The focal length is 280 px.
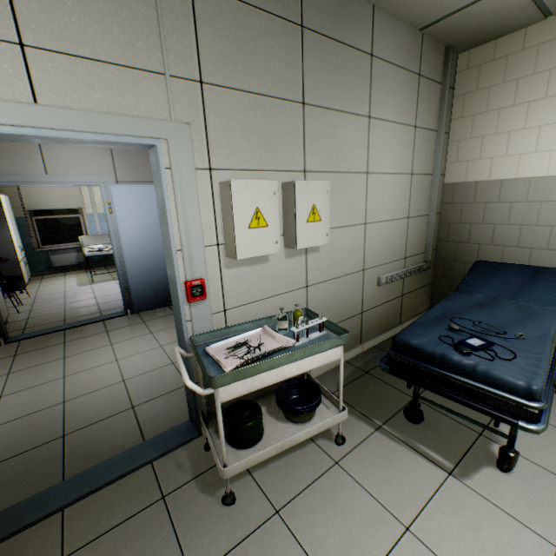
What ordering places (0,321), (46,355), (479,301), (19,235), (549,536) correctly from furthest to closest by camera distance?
(19,235) > (0,321) > (46,355) > (479,301) > (549,536)

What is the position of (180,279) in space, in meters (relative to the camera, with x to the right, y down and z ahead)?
(-0.64, 0.01, 1.82)

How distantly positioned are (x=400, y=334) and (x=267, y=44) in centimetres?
214

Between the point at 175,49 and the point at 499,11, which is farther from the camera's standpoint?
the point at 499,11

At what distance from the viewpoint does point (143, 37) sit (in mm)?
1458

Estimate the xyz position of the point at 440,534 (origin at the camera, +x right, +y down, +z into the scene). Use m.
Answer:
(0.86, 1.35, 1.46)

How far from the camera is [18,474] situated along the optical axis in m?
1.90

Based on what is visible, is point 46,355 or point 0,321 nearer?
point 46,355

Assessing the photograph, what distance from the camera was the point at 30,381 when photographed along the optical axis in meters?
2.93

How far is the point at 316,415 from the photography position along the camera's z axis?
1970 mm

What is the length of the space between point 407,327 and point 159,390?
2.31 meters

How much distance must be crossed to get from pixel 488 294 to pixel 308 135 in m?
2.11

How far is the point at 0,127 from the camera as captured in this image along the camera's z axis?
1219 millimetres

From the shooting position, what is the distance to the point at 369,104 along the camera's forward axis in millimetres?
2551

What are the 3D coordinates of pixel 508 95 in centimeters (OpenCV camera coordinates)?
(248, -196, 298)

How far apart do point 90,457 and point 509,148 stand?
487 cm

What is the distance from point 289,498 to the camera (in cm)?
167

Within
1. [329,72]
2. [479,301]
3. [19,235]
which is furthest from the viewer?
[19,235]

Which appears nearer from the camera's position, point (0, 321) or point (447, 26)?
point (447, 26)

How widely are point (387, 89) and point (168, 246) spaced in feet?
8.28

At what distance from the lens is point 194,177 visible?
1728mm

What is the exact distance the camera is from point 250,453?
1698 mm

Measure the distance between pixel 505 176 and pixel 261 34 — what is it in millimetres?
3008
